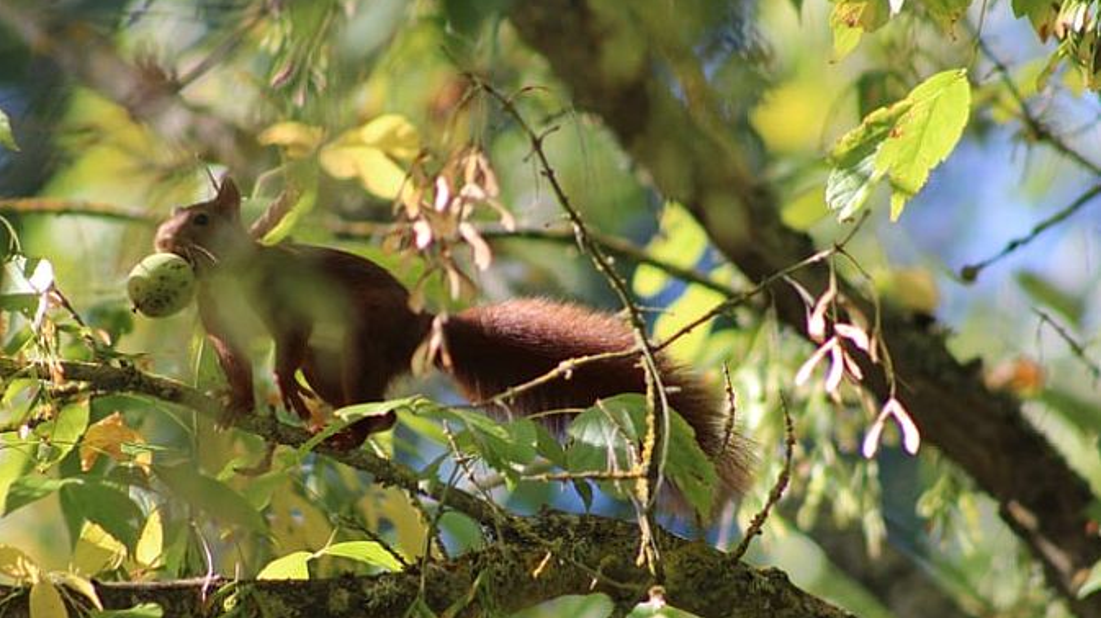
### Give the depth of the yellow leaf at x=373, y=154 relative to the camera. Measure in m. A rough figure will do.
Around 1.5 m.

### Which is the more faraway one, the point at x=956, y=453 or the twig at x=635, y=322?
The point at x=956, y=453.

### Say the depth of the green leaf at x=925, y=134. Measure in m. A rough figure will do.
Around 1.3 m.

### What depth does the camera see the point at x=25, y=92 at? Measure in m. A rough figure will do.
Around 1.0 m.

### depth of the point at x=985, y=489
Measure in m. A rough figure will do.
Around 2.0 m.

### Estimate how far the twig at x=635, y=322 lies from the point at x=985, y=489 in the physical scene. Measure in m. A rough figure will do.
Around 0.8 m.

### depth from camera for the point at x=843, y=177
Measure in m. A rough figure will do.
Around 1.4 m.

